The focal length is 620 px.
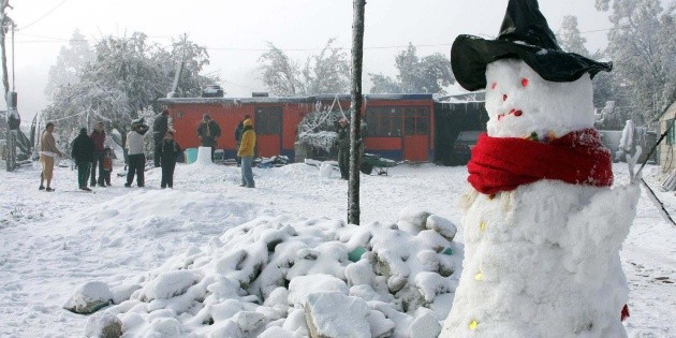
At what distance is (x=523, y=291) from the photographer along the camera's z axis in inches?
84.0

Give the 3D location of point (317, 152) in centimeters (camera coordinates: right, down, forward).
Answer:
(-78, -60, 2288)

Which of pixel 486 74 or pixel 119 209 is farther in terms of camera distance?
pixel 119 209

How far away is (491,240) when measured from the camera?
2.21 metres

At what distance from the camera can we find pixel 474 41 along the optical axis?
2408 mm

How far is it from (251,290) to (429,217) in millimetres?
1762

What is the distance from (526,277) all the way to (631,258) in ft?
20.9

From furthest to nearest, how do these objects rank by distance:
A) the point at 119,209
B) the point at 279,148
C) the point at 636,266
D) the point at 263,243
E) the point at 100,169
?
the point at 279,148
the point at 100,169
the point at 119,209
the point at 636,266
the point at 263,243

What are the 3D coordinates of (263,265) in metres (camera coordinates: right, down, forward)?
(-0.65, 0.84, 5.37)

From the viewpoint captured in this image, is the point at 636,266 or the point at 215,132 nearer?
the point at 636,266

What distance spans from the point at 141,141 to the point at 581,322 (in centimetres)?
1304

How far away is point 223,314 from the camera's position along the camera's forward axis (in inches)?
181

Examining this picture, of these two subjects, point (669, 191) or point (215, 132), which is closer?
point (669, 191)

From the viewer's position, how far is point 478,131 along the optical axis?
25.5 meters

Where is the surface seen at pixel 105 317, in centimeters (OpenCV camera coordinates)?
(-171, 109, 454)

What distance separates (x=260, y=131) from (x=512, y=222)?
2275 centimetres

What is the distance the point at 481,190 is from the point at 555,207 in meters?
0.28

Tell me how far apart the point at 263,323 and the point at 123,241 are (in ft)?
14.7

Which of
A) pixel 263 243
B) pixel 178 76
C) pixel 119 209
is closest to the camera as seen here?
pixel 263 243

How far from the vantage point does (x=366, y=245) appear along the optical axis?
5.41 m

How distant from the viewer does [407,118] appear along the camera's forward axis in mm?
23938

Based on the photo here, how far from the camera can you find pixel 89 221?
945 cm

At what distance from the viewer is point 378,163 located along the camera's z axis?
18438 mm
